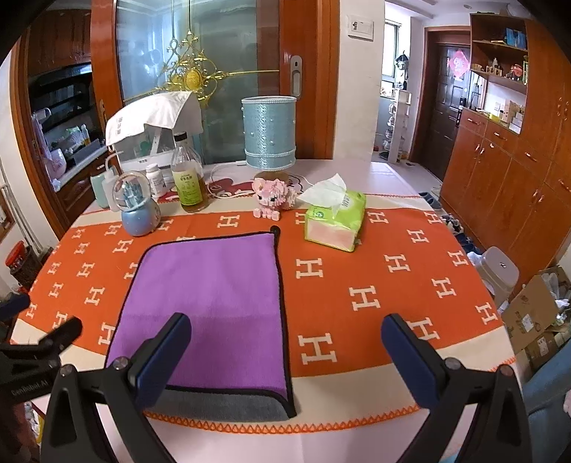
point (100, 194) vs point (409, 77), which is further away point (409, 77)
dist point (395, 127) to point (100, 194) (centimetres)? 316.5
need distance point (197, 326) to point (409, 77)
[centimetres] 368.7
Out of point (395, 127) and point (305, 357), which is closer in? point (305, 357)
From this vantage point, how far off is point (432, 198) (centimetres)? 195.8
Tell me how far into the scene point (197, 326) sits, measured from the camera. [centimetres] 29.9
